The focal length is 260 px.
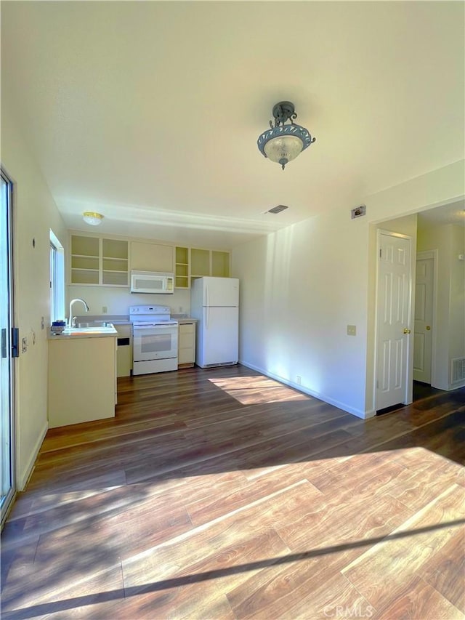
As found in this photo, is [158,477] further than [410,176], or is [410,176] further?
[410,176]

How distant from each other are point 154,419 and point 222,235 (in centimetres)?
312

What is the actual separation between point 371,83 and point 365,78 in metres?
0.06

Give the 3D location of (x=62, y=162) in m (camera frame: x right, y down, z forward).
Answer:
(-1.43, -1.24, 2.17)

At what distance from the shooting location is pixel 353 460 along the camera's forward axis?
2115mm

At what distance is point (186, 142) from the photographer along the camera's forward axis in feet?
6.11

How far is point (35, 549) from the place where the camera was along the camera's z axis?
52.4 inches

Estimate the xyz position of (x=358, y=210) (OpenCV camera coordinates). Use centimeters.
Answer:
(141, -111, 288)

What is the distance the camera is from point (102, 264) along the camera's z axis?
4621 mm

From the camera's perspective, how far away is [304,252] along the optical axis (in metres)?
3.68

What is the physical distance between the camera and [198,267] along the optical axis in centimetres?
552

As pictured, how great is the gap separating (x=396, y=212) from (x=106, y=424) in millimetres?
3654

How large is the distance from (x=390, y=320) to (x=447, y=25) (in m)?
2.58

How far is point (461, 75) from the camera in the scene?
1.28 meters

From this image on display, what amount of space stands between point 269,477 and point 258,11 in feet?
8.44

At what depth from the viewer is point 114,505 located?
163 centimetres

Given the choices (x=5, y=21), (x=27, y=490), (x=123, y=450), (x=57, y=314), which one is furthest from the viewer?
(x=57, y=314)

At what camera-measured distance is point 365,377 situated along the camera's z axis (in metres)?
2.86

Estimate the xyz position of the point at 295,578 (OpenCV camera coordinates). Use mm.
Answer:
(295, 1260, 1209)

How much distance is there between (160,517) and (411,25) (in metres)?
2.73

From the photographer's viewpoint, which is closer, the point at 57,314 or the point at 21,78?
the point at 21,78

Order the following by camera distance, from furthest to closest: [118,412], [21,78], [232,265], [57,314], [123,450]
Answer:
[232,265] → [57,314] → [118,412] → [123,450] → [21,78]

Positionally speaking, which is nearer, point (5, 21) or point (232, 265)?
point (5, 21)
